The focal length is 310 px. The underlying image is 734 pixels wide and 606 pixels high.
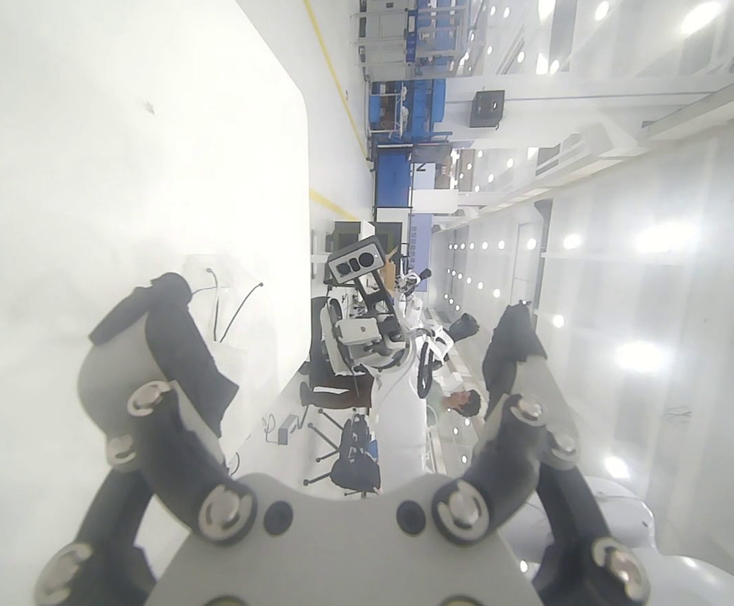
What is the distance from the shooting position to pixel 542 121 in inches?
180.27

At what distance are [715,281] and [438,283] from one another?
3.92m

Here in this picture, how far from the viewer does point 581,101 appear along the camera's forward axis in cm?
429.2

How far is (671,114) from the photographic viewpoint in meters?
3.93

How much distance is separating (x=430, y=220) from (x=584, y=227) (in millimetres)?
2439

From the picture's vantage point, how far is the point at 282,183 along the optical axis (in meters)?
0.55

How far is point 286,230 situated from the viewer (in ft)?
1.92

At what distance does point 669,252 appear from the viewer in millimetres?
3793

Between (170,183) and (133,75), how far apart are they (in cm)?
8.4

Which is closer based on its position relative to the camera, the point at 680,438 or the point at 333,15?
the point at 333,15

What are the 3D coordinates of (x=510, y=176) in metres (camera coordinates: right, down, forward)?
(2.727, -2.430, 6.011)

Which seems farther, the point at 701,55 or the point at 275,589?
the point at 701,55

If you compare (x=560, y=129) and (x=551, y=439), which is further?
(x=560, y=129)

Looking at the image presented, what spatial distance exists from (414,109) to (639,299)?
4148 mm

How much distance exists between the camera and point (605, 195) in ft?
15.04

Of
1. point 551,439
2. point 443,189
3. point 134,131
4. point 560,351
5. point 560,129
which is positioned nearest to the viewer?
point 551,439

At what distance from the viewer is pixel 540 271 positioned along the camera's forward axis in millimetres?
5655

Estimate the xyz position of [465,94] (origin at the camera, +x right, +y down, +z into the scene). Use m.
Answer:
(1.442, -3.089, 4.585)

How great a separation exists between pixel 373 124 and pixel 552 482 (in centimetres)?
604.9

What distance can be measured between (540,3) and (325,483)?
720.8 centimetres

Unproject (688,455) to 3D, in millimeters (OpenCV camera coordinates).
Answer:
(3381, 1605, 3457)

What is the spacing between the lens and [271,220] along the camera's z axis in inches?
20.41

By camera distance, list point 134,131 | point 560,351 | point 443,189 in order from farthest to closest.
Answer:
1. point 443,189
2. point 560,351
3. point 134,131
